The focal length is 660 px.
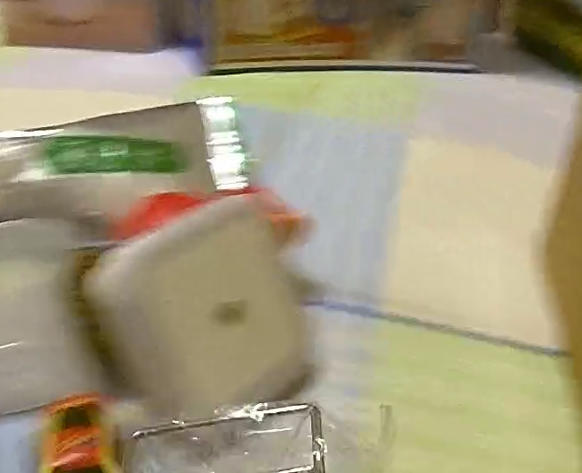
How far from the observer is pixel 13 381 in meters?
0.210

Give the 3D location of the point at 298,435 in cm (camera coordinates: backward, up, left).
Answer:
(-15.5, -4.7, -0.2)

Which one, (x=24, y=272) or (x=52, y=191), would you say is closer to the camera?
(x=24, y=272)

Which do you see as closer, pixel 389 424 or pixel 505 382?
pixel 389 424

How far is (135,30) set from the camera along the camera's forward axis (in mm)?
480

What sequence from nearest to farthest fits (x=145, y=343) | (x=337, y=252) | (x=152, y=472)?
(x=152, y=472), (x=145, y=343), (x=337, y=252)

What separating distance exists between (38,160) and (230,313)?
0.416 feet

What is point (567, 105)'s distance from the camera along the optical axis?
0.500 meters

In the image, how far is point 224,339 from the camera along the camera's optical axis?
203 millimetres

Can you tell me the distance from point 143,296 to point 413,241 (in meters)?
0.164

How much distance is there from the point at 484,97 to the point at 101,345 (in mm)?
372

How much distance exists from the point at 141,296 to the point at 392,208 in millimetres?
180

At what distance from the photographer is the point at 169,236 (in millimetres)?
197

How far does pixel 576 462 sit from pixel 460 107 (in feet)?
0.961

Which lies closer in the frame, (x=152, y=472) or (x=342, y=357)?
(x=152, y=472)

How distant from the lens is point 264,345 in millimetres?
214

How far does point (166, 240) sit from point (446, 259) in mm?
155

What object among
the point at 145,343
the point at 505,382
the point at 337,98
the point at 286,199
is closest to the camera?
the point at 145,343

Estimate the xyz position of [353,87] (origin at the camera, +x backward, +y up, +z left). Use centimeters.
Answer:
(-46.1, 10.5, -4.5)

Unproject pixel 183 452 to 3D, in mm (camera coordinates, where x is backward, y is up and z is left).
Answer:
(-149, -50, 25)

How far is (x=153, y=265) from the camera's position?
0.624 feet

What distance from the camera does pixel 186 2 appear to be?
0.453 meters

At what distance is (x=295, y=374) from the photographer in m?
0.224
